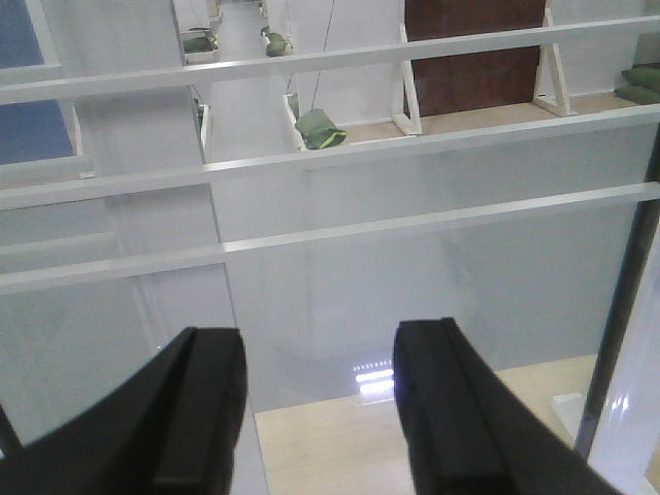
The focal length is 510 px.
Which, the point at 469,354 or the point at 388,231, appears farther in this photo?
the point at 388,231

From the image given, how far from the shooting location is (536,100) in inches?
15.07

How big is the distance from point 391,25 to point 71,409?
43.5 cm

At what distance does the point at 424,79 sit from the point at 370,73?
4.0 centimetres

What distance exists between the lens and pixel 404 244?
16.86 inches

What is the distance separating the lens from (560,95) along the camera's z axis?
38.4 centimetres

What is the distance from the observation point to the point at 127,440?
72 mm

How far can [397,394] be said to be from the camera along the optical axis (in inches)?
4.25

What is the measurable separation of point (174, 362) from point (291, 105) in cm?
28.0

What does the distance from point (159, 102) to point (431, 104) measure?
0.190 metres

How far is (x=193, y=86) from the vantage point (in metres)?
0.336

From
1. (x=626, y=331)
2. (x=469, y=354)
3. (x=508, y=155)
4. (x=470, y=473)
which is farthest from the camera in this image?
(x=626, y=331)

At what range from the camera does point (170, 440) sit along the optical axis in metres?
0.081

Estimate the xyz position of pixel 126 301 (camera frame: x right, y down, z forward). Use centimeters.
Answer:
(-15.4, 6.0, 41.0)

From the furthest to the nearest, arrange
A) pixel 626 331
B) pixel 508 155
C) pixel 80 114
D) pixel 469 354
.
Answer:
pixel 626 331, pixel 508 155, pixel 80 114, pixel 469 354

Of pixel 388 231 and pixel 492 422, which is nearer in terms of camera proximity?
pixel 492 422

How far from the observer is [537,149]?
1.322 feet

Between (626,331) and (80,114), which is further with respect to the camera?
(626,331)

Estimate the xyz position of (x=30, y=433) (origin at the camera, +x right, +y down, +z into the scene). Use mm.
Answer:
(-275, 197, 490)

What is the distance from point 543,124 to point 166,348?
366 millimetres

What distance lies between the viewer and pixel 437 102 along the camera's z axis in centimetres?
37.2

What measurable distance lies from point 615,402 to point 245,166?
1.662 feet

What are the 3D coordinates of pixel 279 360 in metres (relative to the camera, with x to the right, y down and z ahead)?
(-0.038, 0.127, 0.485)
